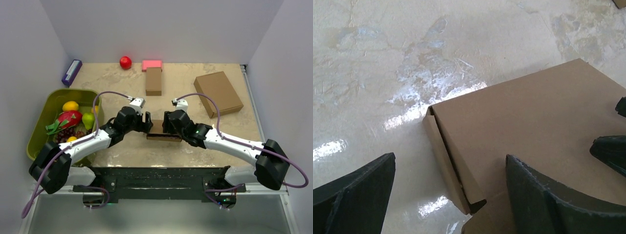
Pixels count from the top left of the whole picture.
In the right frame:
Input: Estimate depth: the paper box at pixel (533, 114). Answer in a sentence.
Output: It's 18.2 cm away.
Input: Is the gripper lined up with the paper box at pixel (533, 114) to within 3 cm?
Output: Nope.
